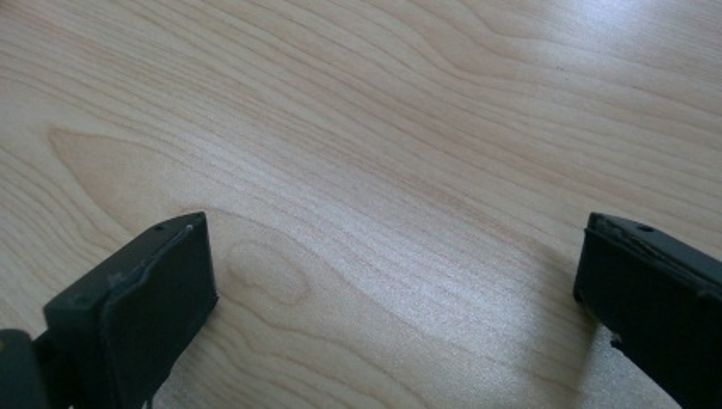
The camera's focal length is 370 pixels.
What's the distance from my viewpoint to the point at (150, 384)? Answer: 6.4 cm
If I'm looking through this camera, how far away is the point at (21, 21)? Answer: 14.6 cm
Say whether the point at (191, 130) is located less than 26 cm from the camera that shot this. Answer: yes
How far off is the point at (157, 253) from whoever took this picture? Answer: 6.7 cm
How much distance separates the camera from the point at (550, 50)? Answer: 13.8 cm
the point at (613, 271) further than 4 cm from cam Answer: yes
